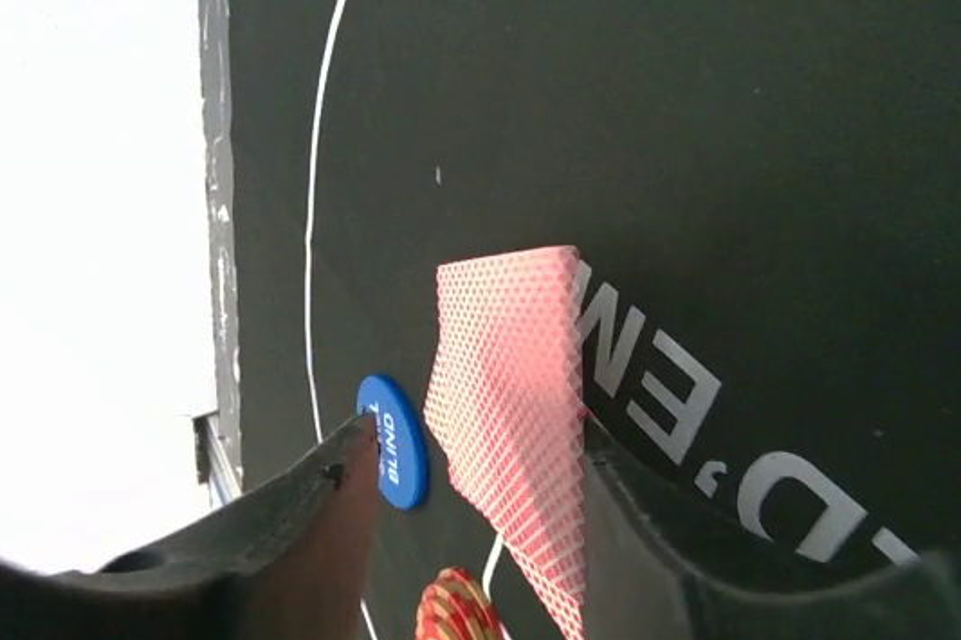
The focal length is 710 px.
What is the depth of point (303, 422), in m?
0.355
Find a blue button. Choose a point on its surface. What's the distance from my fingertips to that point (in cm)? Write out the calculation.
Where the fingertips would meet: at (469, 433), depth: about 14.9 cm
Blue button: at (381, 399), depth: about 24.9 cm
Forward = object depth - fingertip depth = 24.9 - 14.9 = 10.0 cm
Right of the fingertips: about -3.2 cm
Down from the fingertips: about 0.1 cm
Distance = sqrt(forward^2 + right^2 + down^2) = sqrt(10.0^2 + (-3.2)^2 + 0.1^2) = 10.5 cm
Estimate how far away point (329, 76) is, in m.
0.245
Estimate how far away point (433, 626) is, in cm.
21.8
